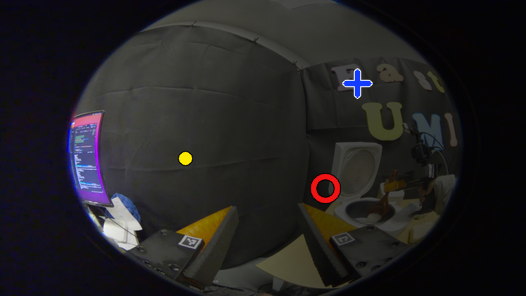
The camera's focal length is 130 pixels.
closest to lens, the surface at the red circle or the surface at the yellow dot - The surface at the yellow dot.
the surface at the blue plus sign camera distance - 79.2 cm.
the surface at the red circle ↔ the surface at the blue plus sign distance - 110.6 cm.
